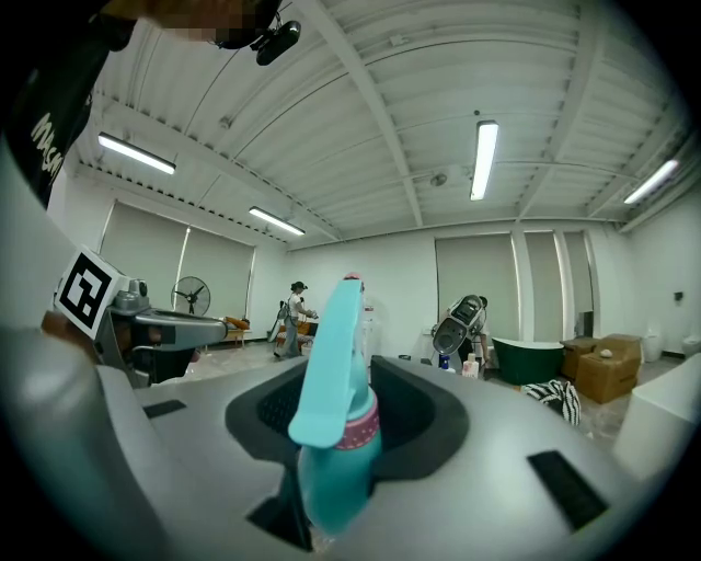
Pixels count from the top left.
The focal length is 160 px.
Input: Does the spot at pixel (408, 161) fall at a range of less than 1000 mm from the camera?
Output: No
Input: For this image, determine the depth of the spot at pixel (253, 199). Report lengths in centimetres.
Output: 249.3
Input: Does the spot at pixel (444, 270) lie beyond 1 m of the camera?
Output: Yes
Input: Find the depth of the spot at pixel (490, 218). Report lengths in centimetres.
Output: 223.1
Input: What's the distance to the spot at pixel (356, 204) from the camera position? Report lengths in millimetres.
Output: 2635
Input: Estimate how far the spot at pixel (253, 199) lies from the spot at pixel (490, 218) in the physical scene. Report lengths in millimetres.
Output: 4109
